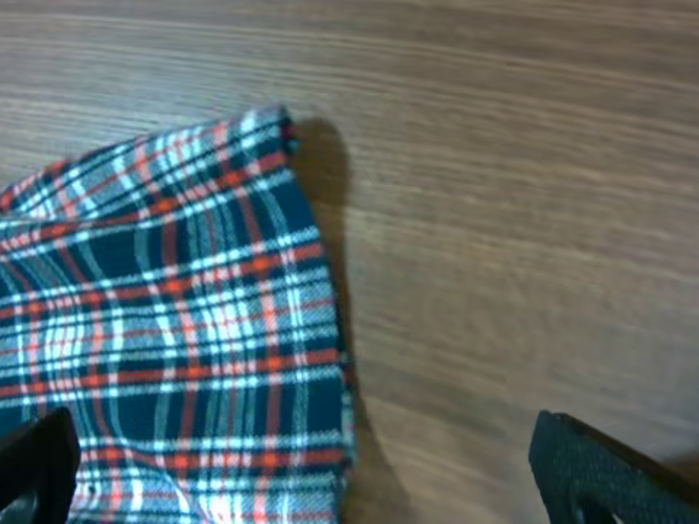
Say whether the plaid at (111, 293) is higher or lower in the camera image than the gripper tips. higher
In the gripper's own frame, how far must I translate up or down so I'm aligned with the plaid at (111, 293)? down 2.8 cm
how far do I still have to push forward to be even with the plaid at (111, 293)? 11.0 cm
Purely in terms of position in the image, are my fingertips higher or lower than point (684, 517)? higher
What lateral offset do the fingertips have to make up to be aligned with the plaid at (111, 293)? left 9.1 cm
